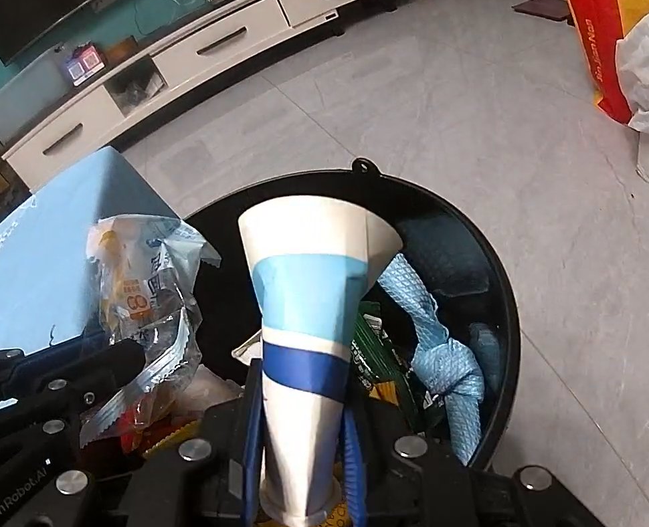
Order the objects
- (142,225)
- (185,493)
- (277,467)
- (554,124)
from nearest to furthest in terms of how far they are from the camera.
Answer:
(185,493), (277,467), (142,225), (554,124)

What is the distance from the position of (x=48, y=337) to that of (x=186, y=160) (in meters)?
1.233

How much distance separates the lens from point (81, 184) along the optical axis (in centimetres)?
40.4

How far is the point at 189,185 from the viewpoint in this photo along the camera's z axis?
1229 millimetres

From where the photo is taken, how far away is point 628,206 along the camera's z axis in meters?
0.618

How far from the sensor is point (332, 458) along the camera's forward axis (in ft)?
0.291

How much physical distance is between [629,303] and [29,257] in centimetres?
79.7

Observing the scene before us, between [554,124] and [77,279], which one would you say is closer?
[77,279]

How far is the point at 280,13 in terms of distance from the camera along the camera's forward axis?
1578 millimetres

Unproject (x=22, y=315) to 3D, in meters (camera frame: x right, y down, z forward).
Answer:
(-0.251, 0.043, 0.275)

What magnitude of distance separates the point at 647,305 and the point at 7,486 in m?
0.720

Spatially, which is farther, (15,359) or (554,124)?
(554,124)

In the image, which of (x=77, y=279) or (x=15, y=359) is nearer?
(x=15, y=359)

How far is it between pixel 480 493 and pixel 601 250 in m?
0.688

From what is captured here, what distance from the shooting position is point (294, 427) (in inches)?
3.41

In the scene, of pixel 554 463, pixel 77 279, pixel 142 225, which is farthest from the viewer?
pixel 554 463

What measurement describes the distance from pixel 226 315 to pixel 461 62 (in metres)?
1.266

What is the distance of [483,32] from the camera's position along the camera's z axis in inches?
51.55

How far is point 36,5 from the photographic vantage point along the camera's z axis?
4.190 feet

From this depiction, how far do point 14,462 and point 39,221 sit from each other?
0.427 m

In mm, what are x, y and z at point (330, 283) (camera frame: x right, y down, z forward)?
(2, 5, 101)

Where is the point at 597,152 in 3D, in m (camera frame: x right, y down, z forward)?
(0.597, -0.240, 0.733)

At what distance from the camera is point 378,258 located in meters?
0.112
